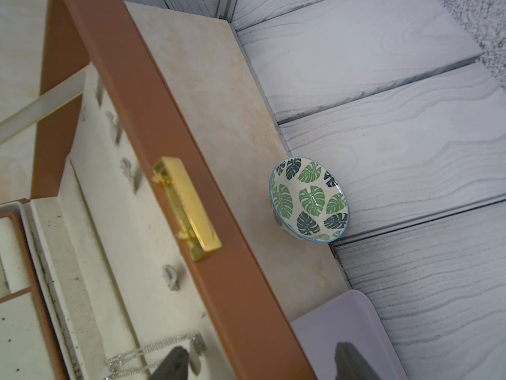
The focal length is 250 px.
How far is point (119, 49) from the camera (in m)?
0.09
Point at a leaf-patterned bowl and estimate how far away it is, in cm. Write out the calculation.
Position in the image: (310, 205)
Opposite edges: (272, 206), (343, 193)
Size in pixels = sqrt((343 - 272)^2 + (206 - 193)^2) = 72 px
Physical size ≈ 10.6 cm
Distance from the camera = focal length * physical size / size in pixels = 250 * 10.6 / 72 = 36.8 cm
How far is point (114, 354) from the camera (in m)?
0.17
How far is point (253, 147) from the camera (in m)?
0.41
